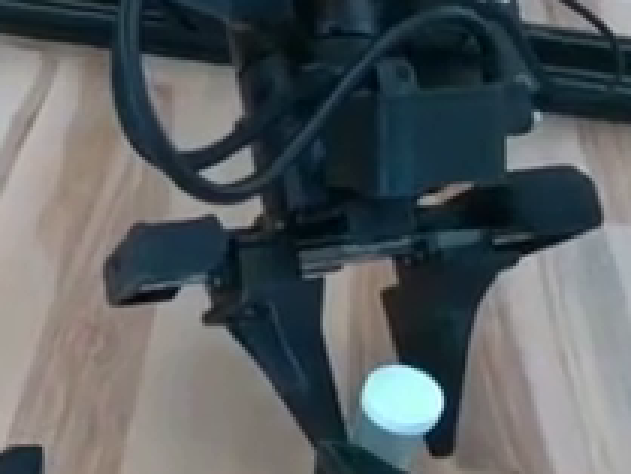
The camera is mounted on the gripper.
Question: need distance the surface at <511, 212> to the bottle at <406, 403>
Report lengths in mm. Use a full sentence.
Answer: Between the surface at <511, 212> and the bottle at <406, 403>, the distance is 88 mm.

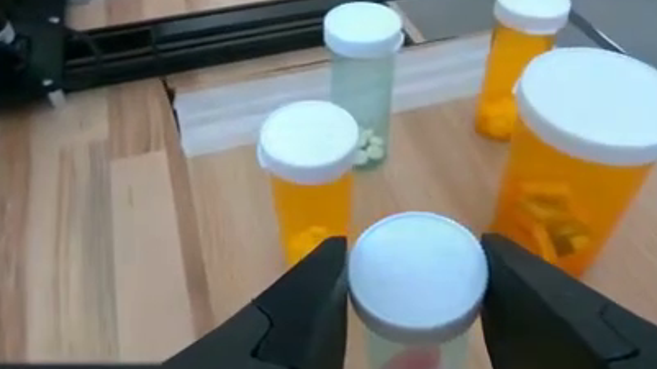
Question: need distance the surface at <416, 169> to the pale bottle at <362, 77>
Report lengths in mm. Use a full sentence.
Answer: Between the surface at <416, 169> and the pale bottle at <362, 77>, the distance is 50 mm.

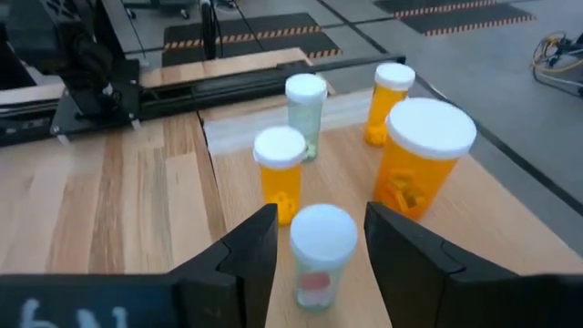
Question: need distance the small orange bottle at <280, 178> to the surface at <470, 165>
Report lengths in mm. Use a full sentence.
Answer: Between the small orange bottle at <280, 178> and the surface at <470, 165>, the distance is 160 mm.

